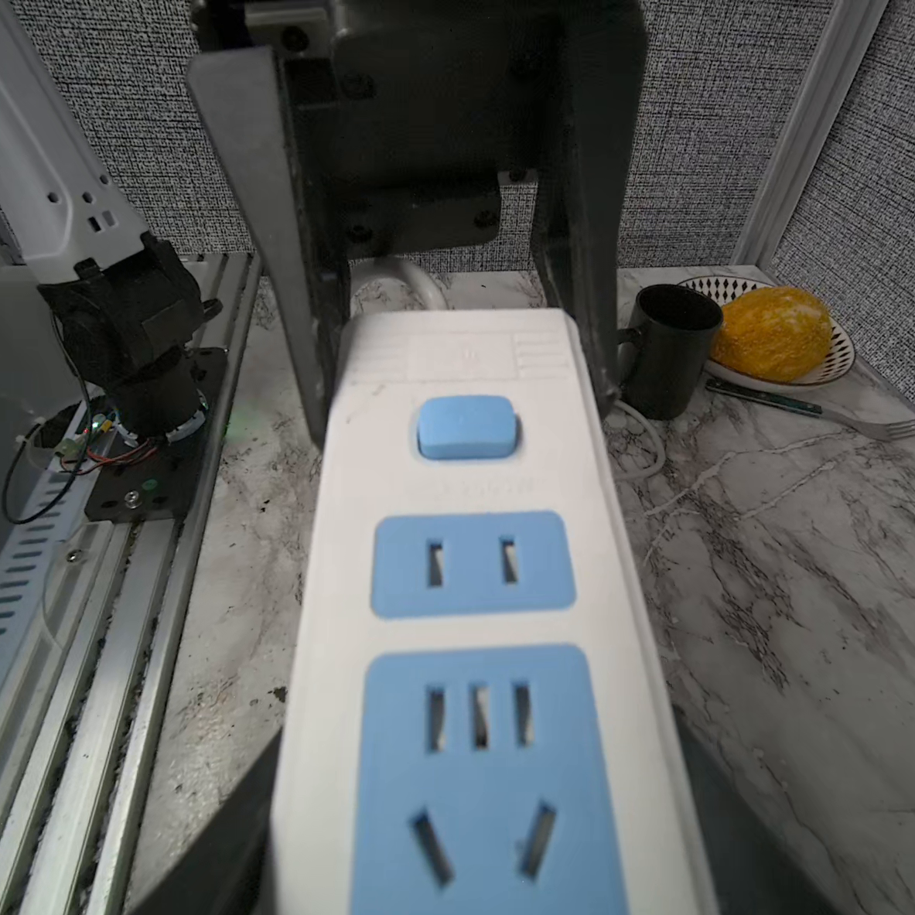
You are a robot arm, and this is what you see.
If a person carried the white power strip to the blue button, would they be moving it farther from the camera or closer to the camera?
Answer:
farther
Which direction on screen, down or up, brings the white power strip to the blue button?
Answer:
up
